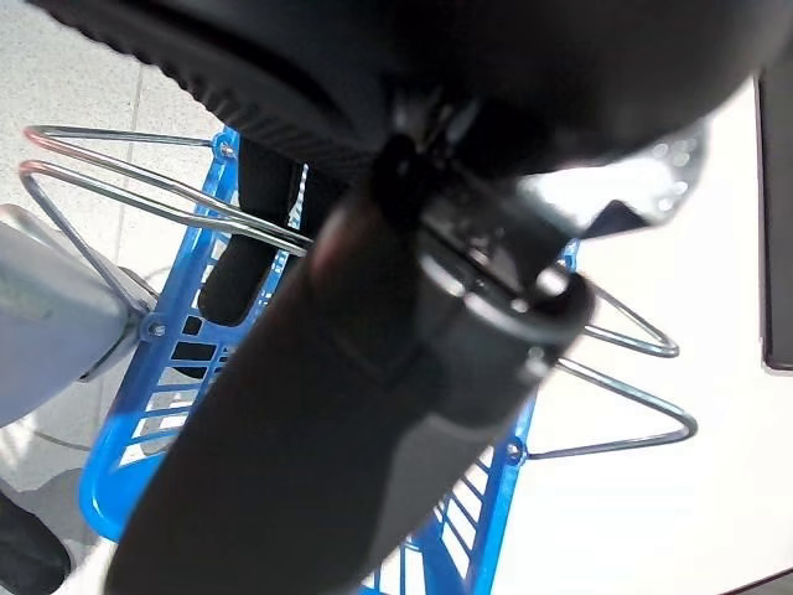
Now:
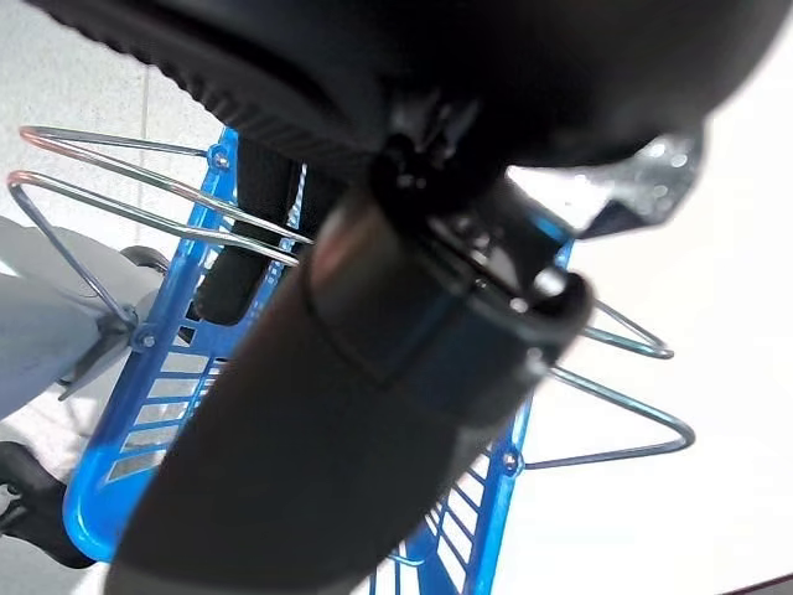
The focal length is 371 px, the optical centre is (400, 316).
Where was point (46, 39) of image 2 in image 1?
[37, 63]
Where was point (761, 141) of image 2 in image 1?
[704, 176]
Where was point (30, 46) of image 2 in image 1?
[21, 70]
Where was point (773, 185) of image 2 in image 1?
[717, 215]
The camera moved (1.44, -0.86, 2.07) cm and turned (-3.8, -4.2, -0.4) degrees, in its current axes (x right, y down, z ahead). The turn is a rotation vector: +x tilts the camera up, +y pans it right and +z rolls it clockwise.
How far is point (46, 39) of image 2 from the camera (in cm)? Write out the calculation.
Match in image 1: (37, 63)
Lens distortion: too large to triangulate
Depth ≈ 42.3 cm
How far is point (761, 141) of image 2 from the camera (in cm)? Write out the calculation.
Match in image 1: (704, 176)
Lens distortion: too large to triangulate
Depth ≈ 80.4 cm
